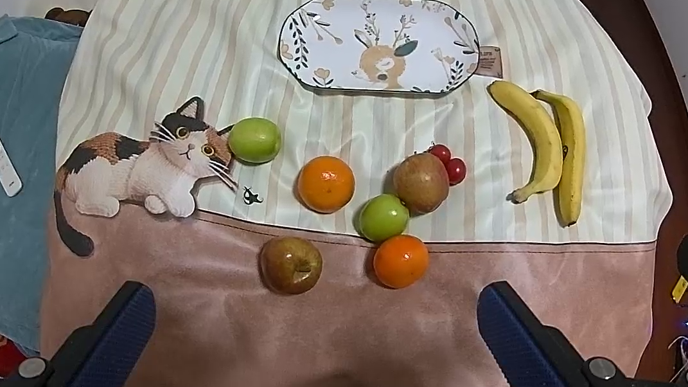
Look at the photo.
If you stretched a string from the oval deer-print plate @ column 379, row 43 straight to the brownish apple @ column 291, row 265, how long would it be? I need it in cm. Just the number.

31.7

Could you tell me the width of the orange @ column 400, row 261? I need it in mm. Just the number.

63

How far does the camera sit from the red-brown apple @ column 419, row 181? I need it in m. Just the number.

0.408

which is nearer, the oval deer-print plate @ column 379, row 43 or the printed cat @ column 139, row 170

printed cat

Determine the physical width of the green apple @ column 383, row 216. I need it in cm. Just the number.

5.9

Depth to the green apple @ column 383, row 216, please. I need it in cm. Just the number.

41.7

